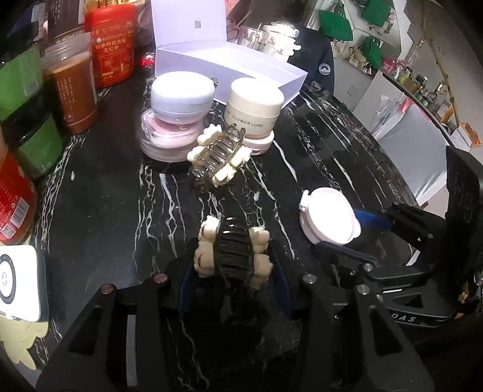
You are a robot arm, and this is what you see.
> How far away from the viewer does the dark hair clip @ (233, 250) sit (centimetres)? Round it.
9cm
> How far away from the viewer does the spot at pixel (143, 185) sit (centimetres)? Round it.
15cm
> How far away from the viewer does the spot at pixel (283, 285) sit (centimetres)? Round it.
8cm
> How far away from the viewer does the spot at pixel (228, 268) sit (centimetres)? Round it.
9cm
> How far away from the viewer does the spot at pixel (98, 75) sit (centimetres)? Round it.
19cm
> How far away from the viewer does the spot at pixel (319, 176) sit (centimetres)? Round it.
21cm
